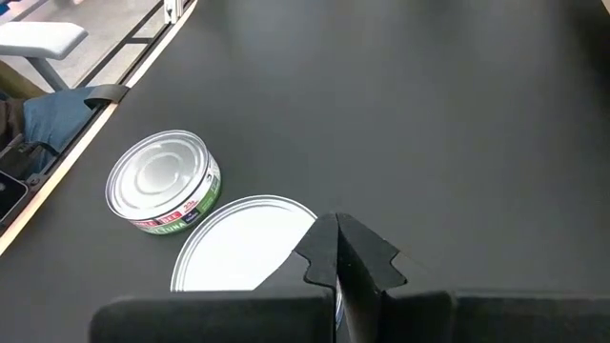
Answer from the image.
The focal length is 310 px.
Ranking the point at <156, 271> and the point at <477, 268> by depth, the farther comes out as the point at <156, 271>.
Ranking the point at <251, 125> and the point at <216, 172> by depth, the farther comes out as the point at <251, 125>.
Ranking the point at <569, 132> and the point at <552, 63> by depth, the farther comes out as the point at <552, 63>.
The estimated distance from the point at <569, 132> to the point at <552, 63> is 0.086 metres.
